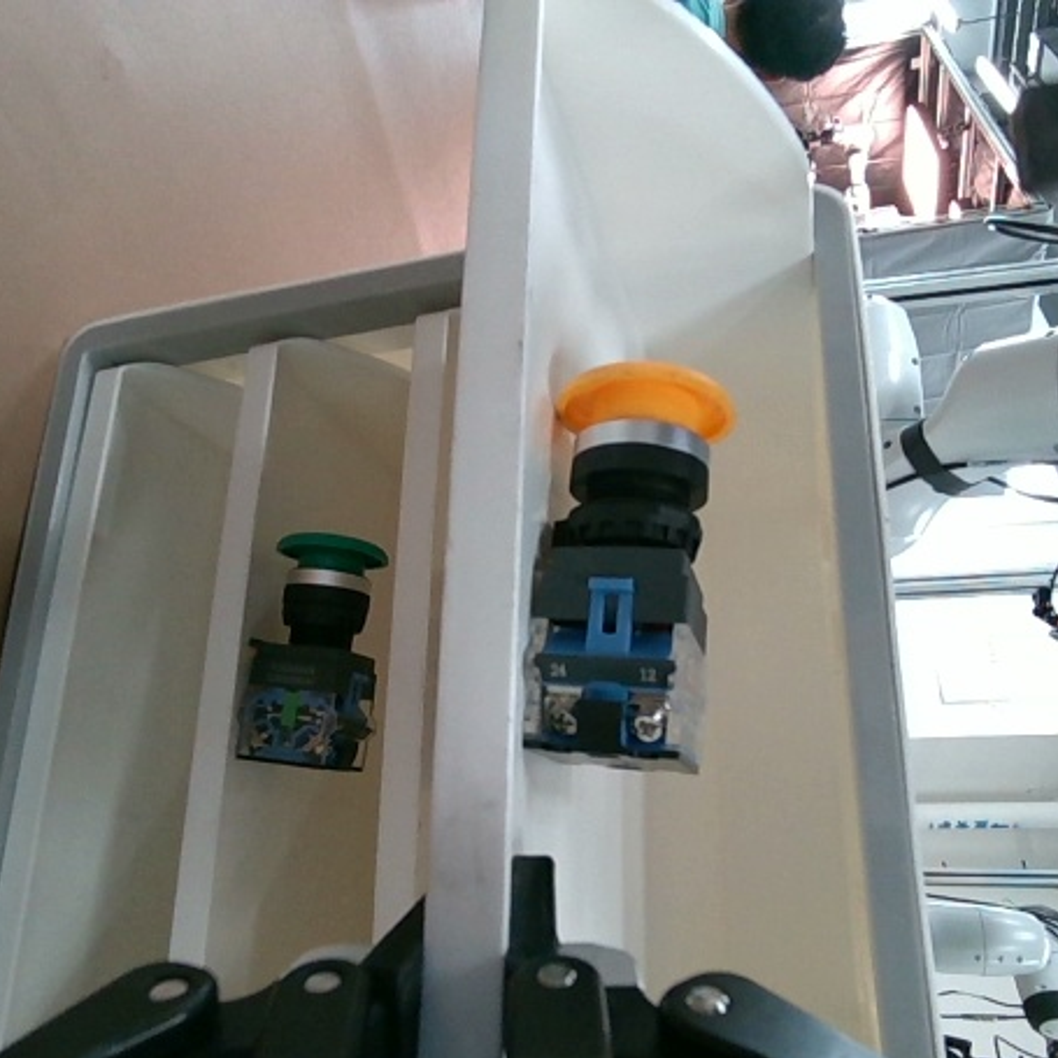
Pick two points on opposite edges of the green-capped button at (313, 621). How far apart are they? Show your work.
Physical span ≈ 7.7 cm
Endpoints: (302, 765), (321, 533)
Span in pixels = √((321 - 302)² + (765 - 533)²) = 233 px
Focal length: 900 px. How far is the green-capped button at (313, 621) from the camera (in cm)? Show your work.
Depth = focal length · physical span / span in pixels = 900 · 7.7 / 233 = 29.7 cm
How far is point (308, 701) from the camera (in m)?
0.29
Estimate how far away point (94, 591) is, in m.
0.32
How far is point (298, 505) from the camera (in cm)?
33.2
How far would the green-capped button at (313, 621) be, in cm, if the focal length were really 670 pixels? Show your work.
Depth = focal length · physical span / span in pixels = 670 · 7.7 / 233 = 22.1 cm
